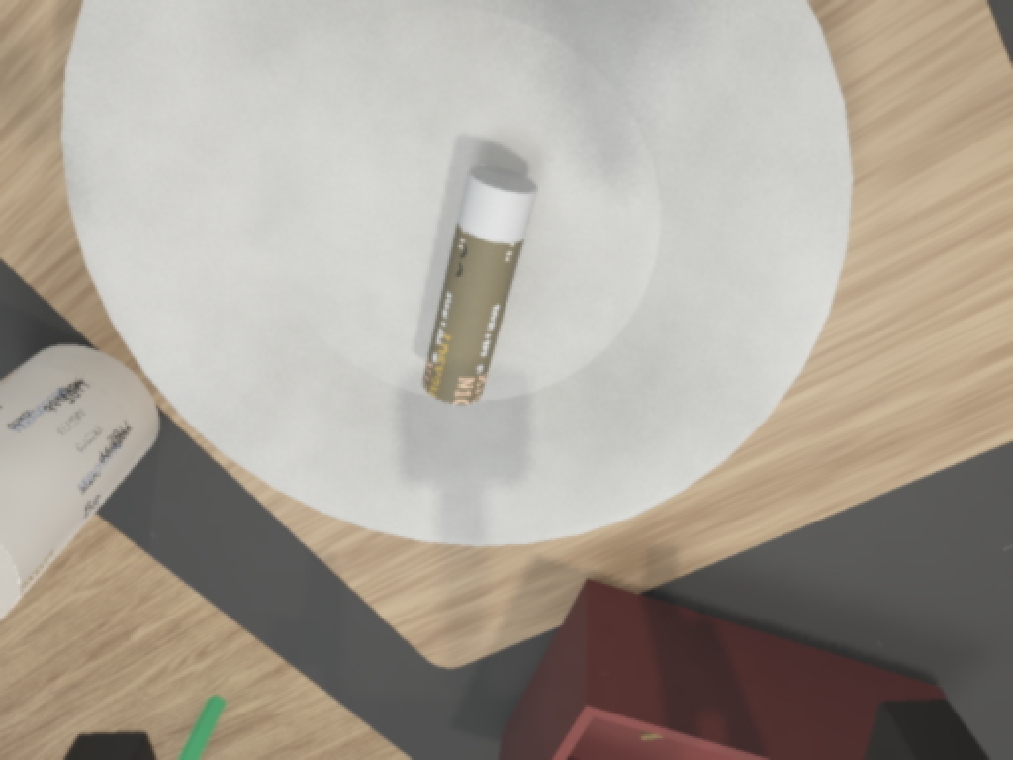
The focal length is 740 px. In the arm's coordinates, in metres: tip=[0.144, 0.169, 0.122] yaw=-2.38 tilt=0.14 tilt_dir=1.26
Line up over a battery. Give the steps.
Battery: at (477, 282)
Spot straight below the gripper: (553, 340)
Offset right in the picture ≈ -0.019 m
Offset up in the picture ≈ 0.026 m
Picture right, in the arm's axes = (cos(yaw), sin(yaw)) = (cos(-2.38), sin(-2.38)) = (-0.724, -0.690)
Picture up, in the arm's axes = (-sin(yaw), cos(yaw)) = (0.690, -0.724)
Move = offset right × picture right + offset up × picture up = -0.019 × (-0.724, -0.690) + 0.026 × (0.690, -0.724) = (0.032, -0.006) m
New position = tip + move = (0.144, 0.169) + (0.032, -0.006) = (0.176, 0.163) m
Distance to move = √(0.032² + (-0.006)²) = 0.033 m
Lined up before moving (within 0.02 m)? 0.033 ≥ 0.02, so no
